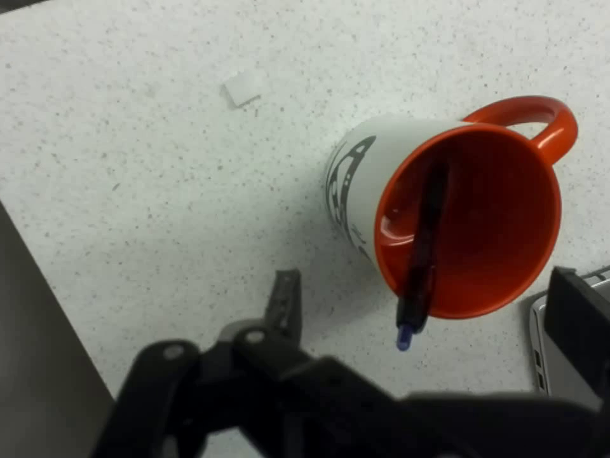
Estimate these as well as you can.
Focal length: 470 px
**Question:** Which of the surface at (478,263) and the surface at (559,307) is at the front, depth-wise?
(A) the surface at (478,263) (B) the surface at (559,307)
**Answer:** (B)

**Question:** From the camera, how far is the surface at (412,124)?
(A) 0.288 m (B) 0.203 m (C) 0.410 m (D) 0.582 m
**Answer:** (B)

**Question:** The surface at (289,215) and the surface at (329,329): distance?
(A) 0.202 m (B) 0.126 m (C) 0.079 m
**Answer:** (C)

